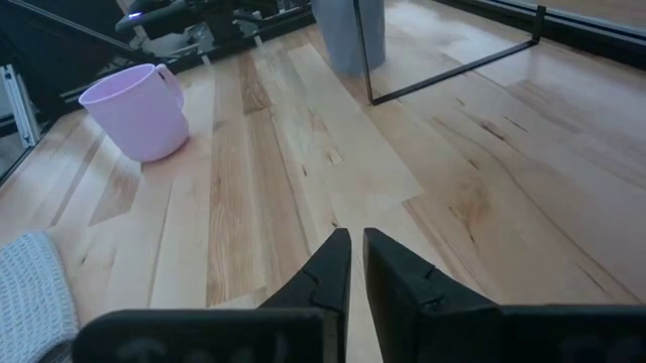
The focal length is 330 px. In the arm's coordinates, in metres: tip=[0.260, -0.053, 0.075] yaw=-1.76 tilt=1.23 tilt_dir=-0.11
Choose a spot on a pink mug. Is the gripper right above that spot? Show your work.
Pink mug: at (133, 102)
Spot straight below the gripper: (384, 354)
Gap right in the picture: about -0.223 m
Gap up in the picture: about 0.244 m
Picture right, in the arm's axes = (cos(yaw), sin(yaw)) = (cos(-1.76), sin(-1.76)) = (-0.188, -0.982)
Picture up, in the arm's axes = (-sin(yaw), cos(yaw)) = (0.982, -0.188)
Move = gap right * picture right + gap up * picture up = -0.223 * (-0.188, -0.982) + 0.244 * (0.982, -0.188) = (0.282, 0.173) m
New position = tip + move = (0.260, -0.053) + (0.282, 0.173) = (0.542, 0.120) m
Distance to move = sqrt(0.282^2 + 0.173^2) = 0.331 m
Lined up (within 0.02 m)? 0.331 >= 0.02, so no
